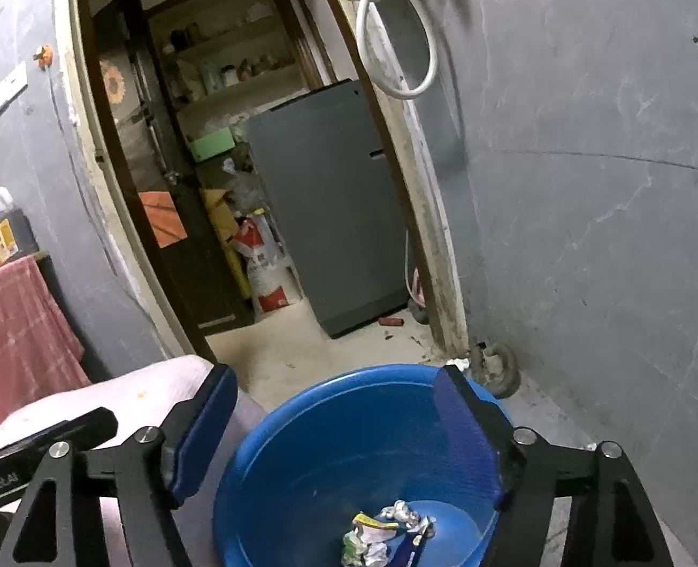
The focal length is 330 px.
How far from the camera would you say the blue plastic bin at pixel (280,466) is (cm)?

Roughly 31.4 centimeters.

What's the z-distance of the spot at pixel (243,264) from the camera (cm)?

Roughly 161.9 centimeters.

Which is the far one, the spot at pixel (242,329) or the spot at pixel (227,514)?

The spot at pixel (242,329).

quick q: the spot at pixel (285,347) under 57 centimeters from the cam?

No.

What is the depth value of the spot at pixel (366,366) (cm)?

Roughly 103.4 centimeters.

